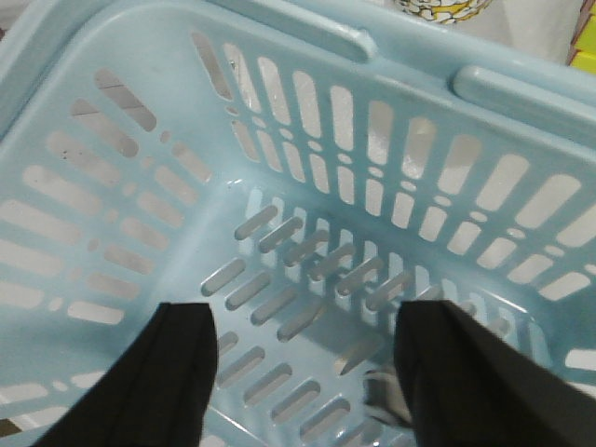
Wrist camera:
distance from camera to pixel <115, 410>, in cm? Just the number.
8
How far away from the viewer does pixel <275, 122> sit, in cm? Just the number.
26
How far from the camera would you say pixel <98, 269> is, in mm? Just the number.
277
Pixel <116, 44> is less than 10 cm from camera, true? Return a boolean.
False
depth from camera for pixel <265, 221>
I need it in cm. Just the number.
34
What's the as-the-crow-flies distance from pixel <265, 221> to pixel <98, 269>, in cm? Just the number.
12
